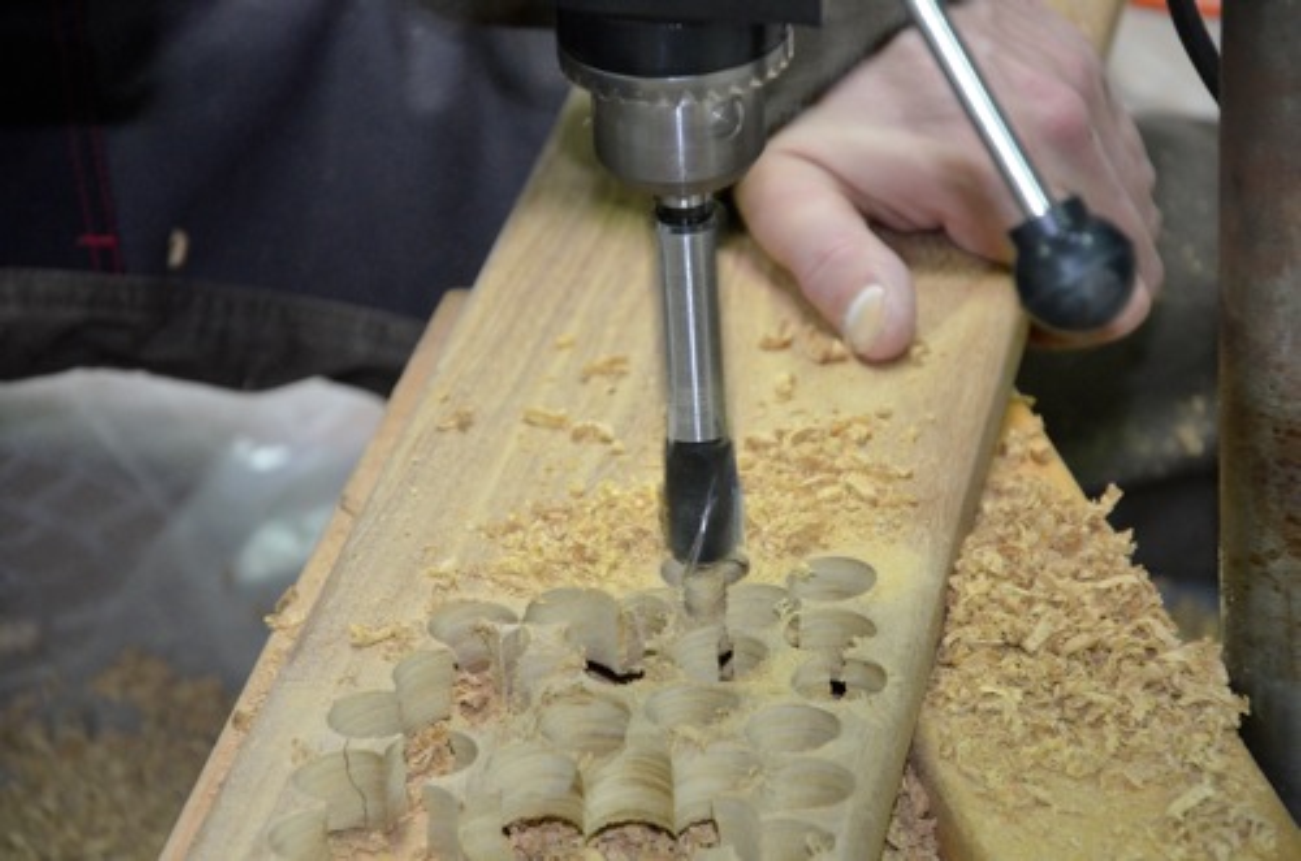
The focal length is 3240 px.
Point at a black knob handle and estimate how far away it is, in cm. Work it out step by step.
Position in the image: (1073, 269)
Edges: (1052, 206), (1096, 329)
Apparent size = √((1096 - 1052)² + (329 - 206)²) = 131 px
Physical size ≈ 3.3 cm
Depth = focal length × physical size / apparent size = 3240 × 3.3 / 131 = 81.6 cm
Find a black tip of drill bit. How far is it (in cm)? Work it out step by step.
Position in the image: (703, 500)
Edges: (698, 443), (706, 563)
Apparent size = √((706 - 698)² + (563 - 443)²) = 120 px
Physical size ≈ 3.9 cm
Depth = focal length × physical size / apparent size = 3240 × 3.9 / 120 = 105.3 cm
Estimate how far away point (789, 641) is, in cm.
103.9
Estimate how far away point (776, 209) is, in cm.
120.5
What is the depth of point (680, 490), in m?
1.040
